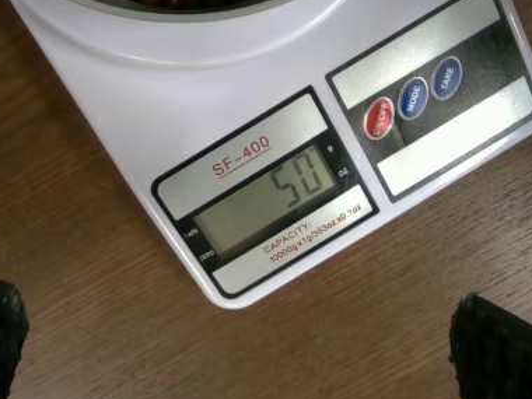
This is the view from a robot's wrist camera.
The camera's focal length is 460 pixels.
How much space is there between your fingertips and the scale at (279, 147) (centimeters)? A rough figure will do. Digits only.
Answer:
8
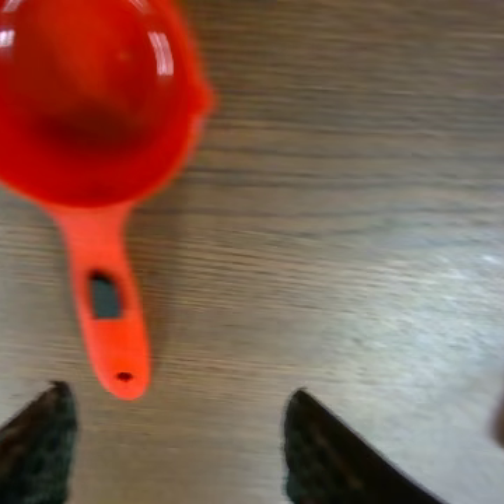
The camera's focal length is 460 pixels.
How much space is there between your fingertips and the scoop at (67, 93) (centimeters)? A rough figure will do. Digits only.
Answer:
9
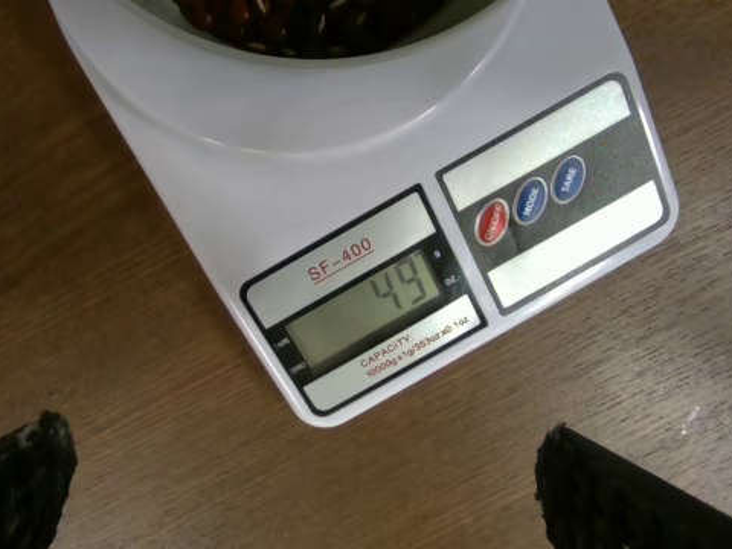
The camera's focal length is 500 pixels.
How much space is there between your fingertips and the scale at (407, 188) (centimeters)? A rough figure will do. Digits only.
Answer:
9
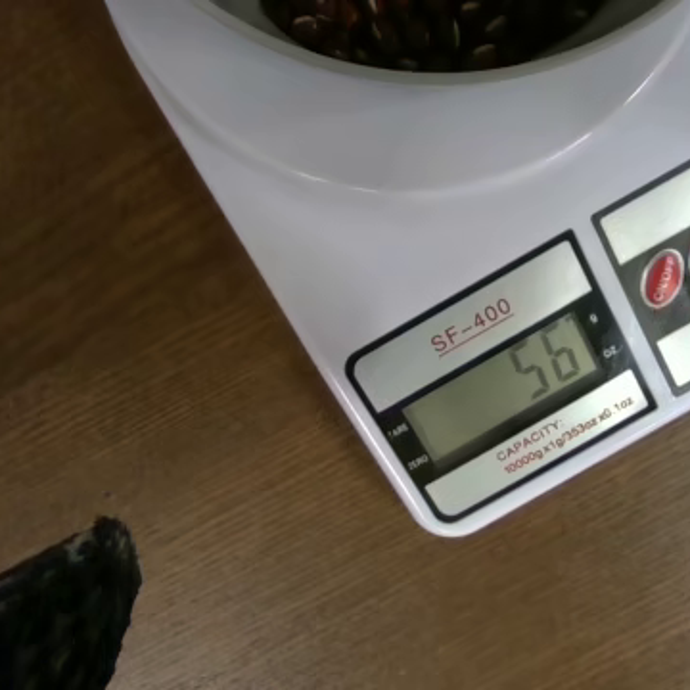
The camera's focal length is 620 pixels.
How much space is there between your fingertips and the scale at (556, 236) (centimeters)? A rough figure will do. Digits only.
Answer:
9
